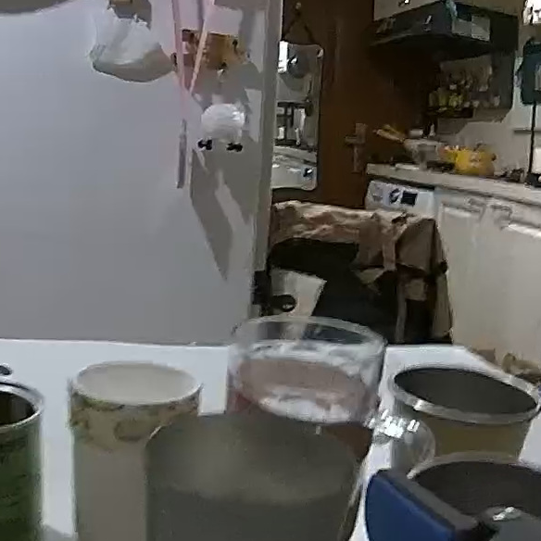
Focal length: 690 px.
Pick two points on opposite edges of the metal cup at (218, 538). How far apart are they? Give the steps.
Actual size ≈ 6.5 cm
Edge pixels: (148, 538), (339, 538)
Size in the image = 339 - 148 = 191 px
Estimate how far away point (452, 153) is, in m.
2.705
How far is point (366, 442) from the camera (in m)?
0.294
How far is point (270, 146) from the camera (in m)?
1.282
